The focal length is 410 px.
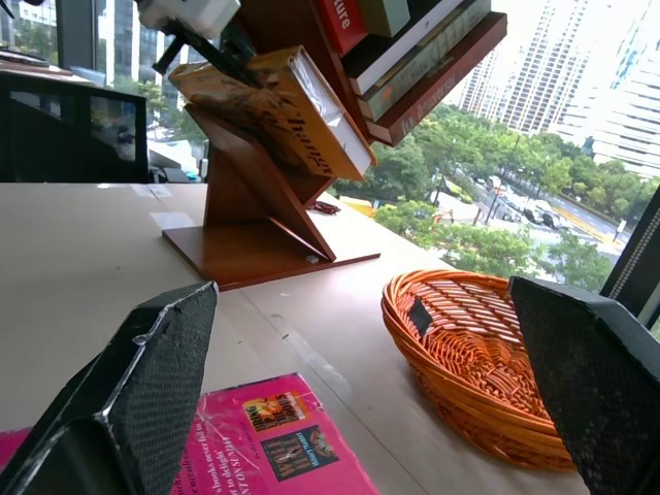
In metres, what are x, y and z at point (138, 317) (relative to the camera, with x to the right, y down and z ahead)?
(-0.034, 0.013, 0.074)

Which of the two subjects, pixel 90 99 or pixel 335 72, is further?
pixel 90 99

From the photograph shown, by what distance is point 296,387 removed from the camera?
29.7cm

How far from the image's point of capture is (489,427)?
0.291m

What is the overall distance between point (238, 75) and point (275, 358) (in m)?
0.252

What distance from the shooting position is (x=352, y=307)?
0.471 metres

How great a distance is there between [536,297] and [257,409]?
0.678ft

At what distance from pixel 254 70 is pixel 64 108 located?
0.701 metres

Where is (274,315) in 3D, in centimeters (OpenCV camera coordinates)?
(-5.2, 7.2, 42.9)

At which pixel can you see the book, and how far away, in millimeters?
(294,118), 395 millimeters

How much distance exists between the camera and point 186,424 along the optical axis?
80 millimetres

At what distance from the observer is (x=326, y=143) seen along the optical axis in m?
0.407

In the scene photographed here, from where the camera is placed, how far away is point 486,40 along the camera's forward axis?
43.0cm

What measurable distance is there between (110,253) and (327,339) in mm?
278

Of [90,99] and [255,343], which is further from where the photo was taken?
[90,99]

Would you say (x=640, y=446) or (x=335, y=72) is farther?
(x=335, y=72)

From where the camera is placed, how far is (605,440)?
0.067m

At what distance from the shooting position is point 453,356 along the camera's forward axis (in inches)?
15.53
